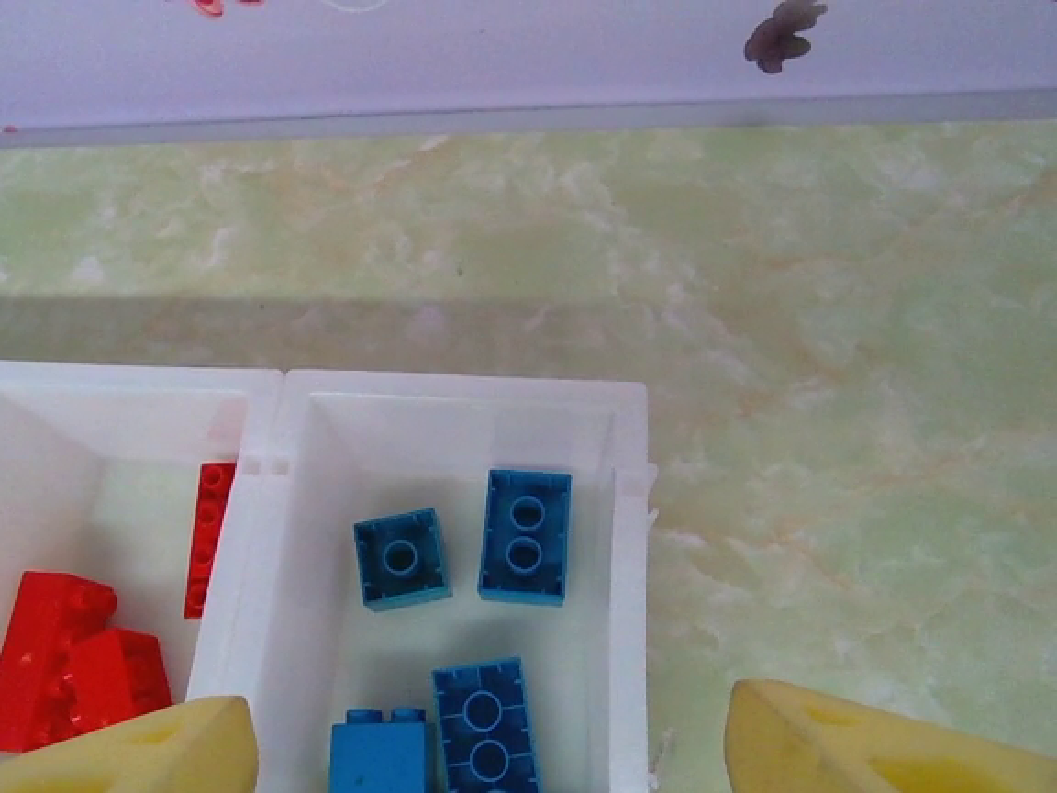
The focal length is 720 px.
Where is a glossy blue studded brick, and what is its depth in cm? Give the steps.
Location: (529, 503)
Edges: (521, 600), (531, 472)
Span in pixels = sqrt((531 - 521)^2 + (600 - 472)^2) = 128 px
Real span: about 4.8 cm
Distance = focal length * real span / span in pixels = 720 * 4.8 / 128 = 27.0 cm
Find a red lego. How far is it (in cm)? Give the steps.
Location: (215, 472)
Edges: (198, 617), (218, 462)
Span in pixels = sqrt((218 - 198)^2 + (617 - 462)^2) = 156 px
Real span: about 6.2 cm
Distance = focal length * real span / span in pixels = 720 * 6.2 / 156 = 28.6 cm
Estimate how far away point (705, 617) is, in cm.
27.5
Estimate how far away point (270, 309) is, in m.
0.348
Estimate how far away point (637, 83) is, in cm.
37.9
